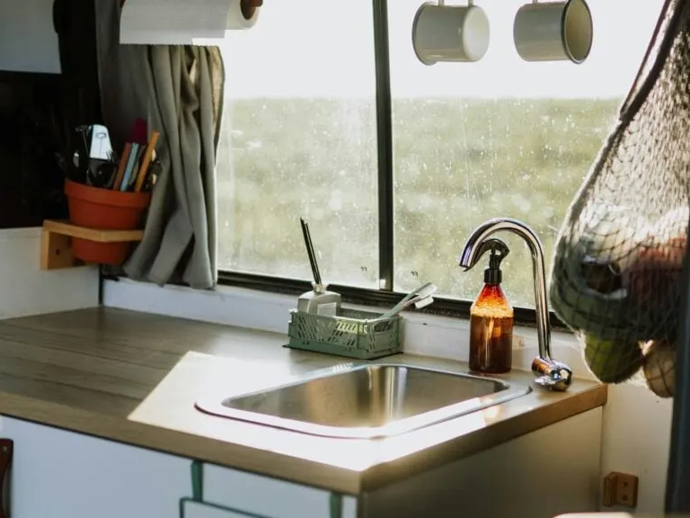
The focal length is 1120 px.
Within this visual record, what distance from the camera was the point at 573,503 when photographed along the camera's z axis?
208 centimetres

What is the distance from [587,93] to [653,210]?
2.66 ft

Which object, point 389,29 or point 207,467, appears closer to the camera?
point 207,467

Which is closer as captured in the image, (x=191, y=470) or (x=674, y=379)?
(x=674, y=379)

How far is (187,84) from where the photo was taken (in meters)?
2.75

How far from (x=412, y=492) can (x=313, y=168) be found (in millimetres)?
1219

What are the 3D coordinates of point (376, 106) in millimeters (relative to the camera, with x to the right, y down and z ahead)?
(73, -350, 2577)

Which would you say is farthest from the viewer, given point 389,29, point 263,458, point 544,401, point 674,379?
point 389,29

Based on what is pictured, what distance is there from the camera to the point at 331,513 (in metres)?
1.58

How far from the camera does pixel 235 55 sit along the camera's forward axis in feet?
9.36

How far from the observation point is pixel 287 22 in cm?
271

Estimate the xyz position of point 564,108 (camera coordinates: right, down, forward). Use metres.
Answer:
(0.45, -0.31, 2.28)

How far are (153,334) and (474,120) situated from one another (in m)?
0.88

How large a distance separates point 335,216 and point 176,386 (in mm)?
760

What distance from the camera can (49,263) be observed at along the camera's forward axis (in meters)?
2.83

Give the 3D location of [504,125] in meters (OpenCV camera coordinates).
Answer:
(0.34, -0.28, 2.38)

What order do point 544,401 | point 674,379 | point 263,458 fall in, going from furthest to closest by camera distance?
point 544,401
point 263,458
point 674,379

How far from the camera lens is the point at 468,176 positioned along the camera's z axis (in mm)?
2449

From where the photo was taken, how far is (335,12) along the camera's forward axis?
2611mm

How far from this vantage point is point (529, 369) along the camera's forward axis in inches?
87.9

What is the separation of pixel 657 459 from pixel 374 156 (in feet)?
3.14

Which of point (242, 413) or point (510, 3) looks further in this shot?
point (510, 3)

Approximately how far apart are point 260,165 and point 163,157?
0.81 ft
